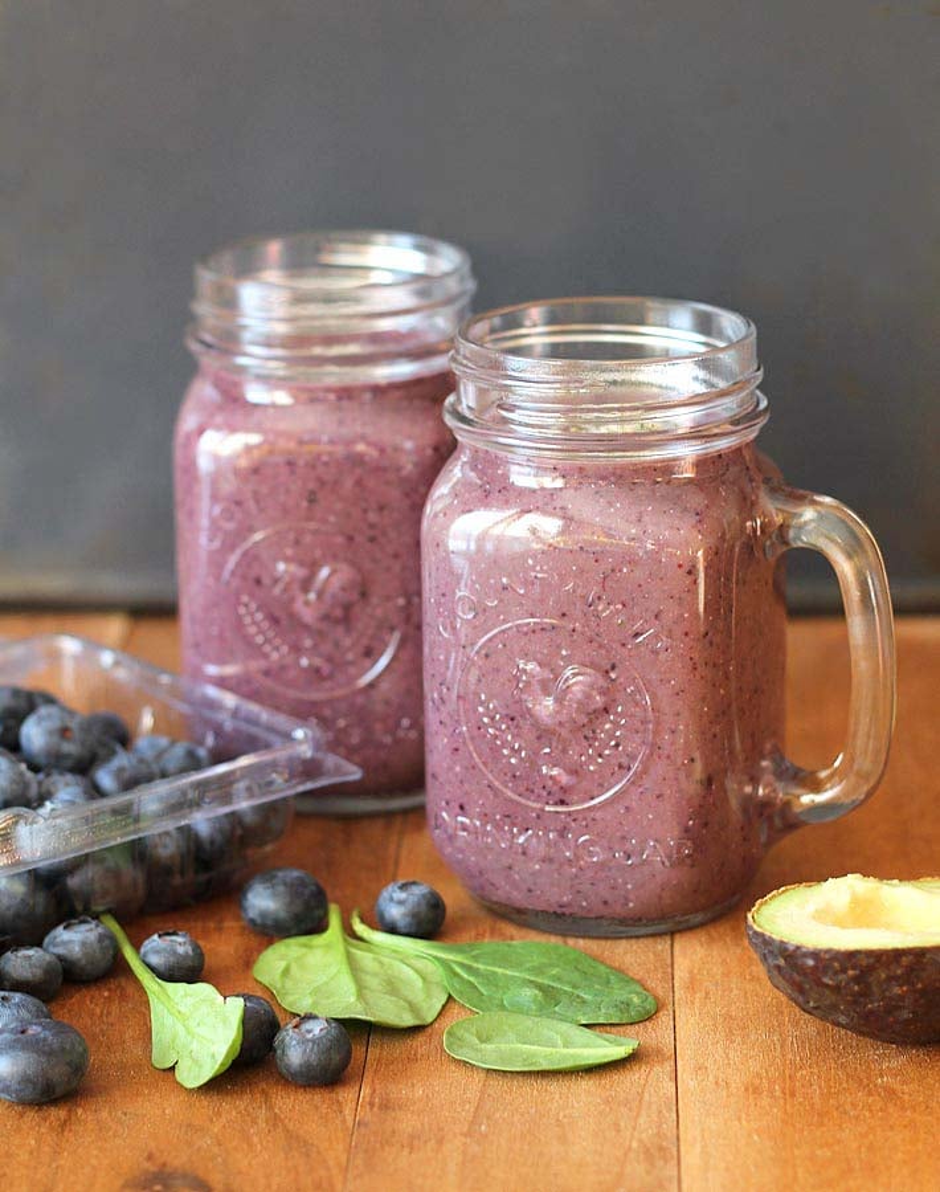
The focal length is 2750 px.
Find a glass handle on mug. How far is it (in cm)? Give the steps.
Pixel: (863, 654)
Edge pixels: (837, 501), (847, 811)
Size in the image = √((847 − 837)² + (811 − 501)²) = 310 px
Actual size ≈ 6.8 cm
Depth = focal length × actual size ÷ size in the image = 2750 × 6.8 ÷ 310 = 60.3 cm
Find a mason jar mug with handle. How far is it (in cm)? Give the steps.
Pixel: (624, 621)
Edge pixels: (608, 298), (640, 929)
Size in the image = √((640 − 608)² + (929 − 298)²) = 632 px
Actual size ≈ 13.6 cm
Depth = focal length × actual size ÷ size in the image = 2750 × 13.6 ÷ 632 = 59.2 cm
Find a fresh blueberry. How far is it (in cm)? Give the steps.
Pixel: (283, 902)
Edge pixels: (241, 899), (327, 906)
Size in the image = √((327 − 241)² + (906 − 899)²) = 86 px
Actual size ≈ 1.9 cm
Depth = focal length × actual size ÷ size in the image = 2750 × 1.9 ÷ 86 = 60.8 cm
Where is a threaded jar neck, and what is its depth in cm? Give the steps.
Pixel: (607, 378)
Edge pixels: (458, 378), (760, 378)
Size in the image = 760 − 458 = 302 px
Actual size ≈ 6.5 cm
Depth = focal length × actual size ÷ size in the image = 2750 × 6.5 ÷ 302 = 59.2 cm
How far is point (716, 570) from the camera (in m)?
0.581
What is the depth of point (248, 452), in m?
0.653
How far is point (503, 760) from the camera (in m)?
0.597
